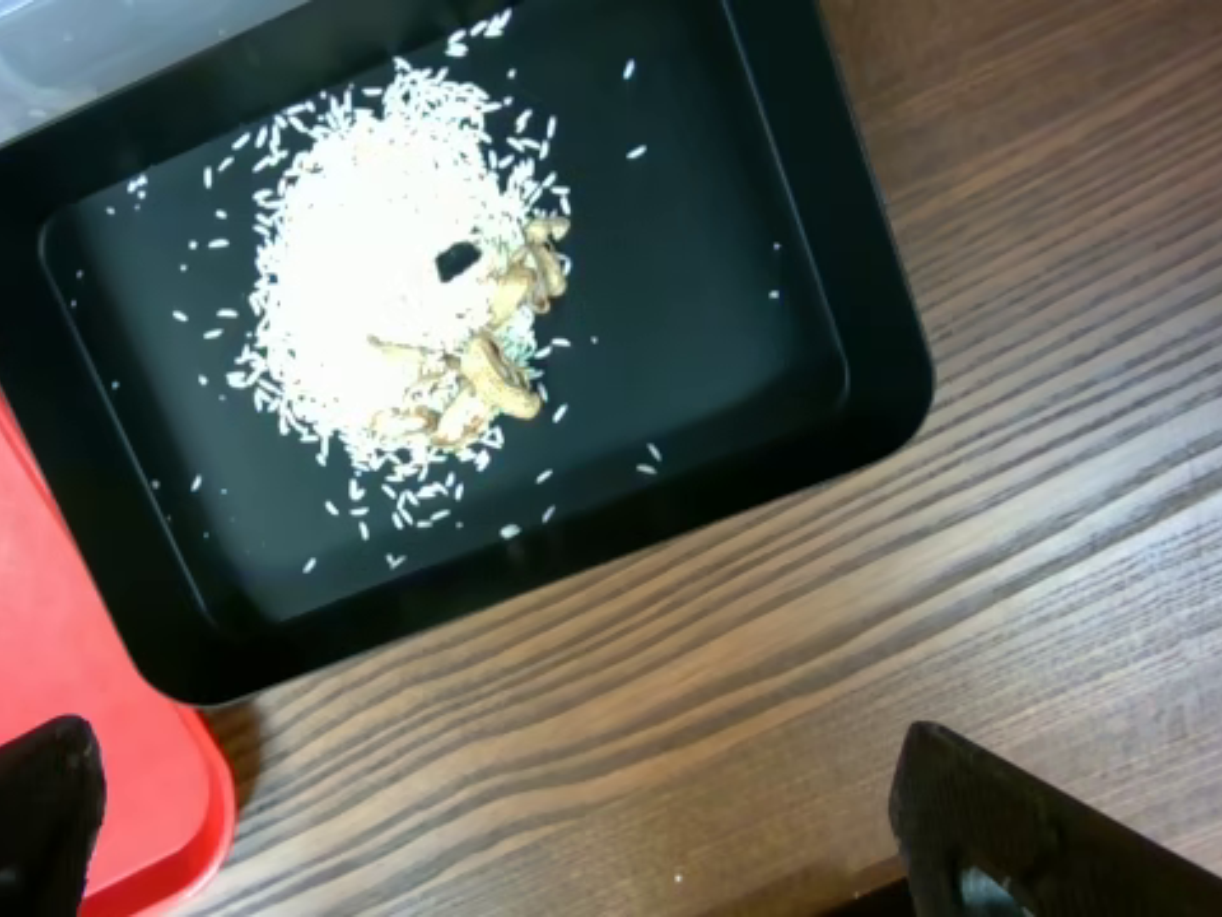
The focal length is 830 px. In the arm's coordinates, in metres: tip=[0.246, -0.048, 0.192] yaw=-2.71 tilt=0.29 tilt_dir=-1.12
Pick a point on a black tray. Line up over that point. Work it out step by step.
Black tray: pixel (772, 385)
Spot straight below the gripper: (502, 475)
Gap right in the picture ≈ 0.093 m
Gap up in the picture ≈ 0.032 m
Picture right, in the arm's axes = (cos(yaw), sin(yaw)) = (cos(-2.71), sin(-2.71)) = (-0.908, -0.418)
Picture up, in the arm's axes = (-sin(yaw), cos(yaw)) = (0.418, -0.908)
Move = gap right × picture right + gap up × picture up = 0.093 × (-0.908, -0.418) + 0.032 × (0.418, -0.908) = (-0.071, -0.068) m
Goal = tip + move = (0.246, -0.048) + (-0.071, -0.068) = (0.175, -0.116) m
Distance to move = √((-0.071)² + (-0.068)²) = 0.098 m
Lined up before the move (within 0.02 m)? 0.098 ≥ 0.02, so no
